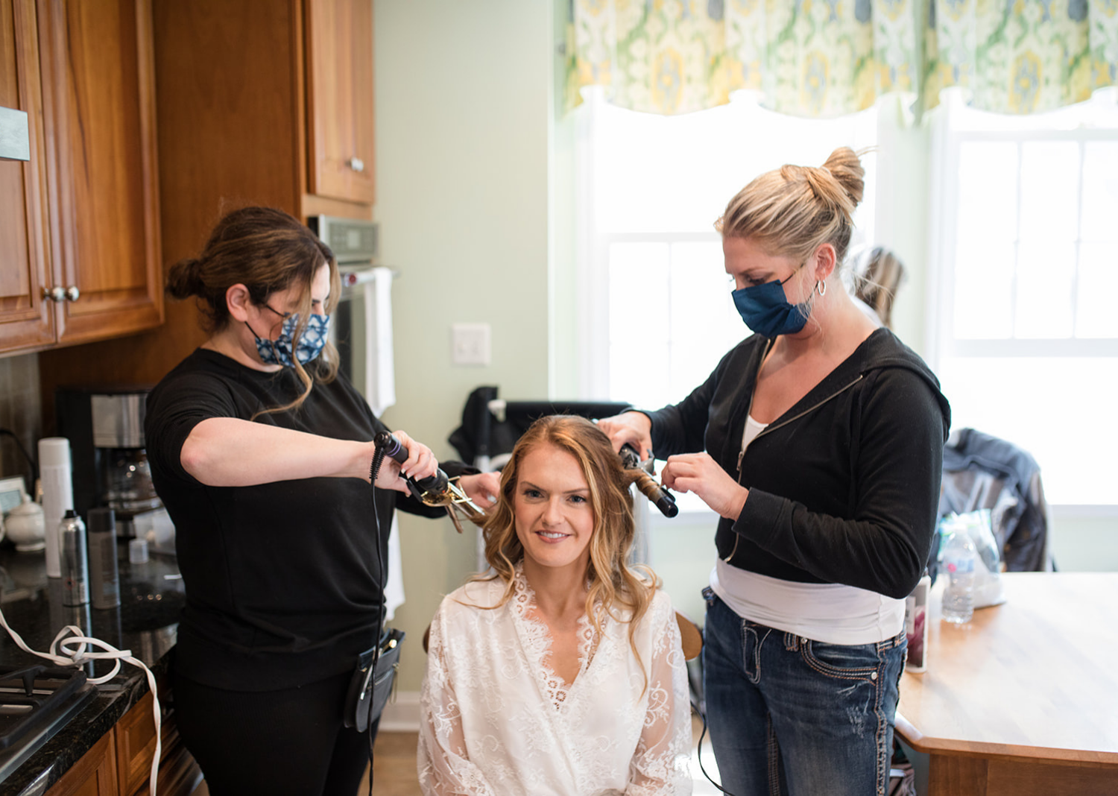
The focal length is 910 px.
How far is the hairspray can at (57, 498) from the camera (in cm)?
192.2
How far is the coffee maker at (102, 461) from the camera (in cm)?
214.3
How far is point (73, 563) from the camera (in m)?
1.742
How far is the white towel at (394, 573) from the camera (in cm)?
262.5
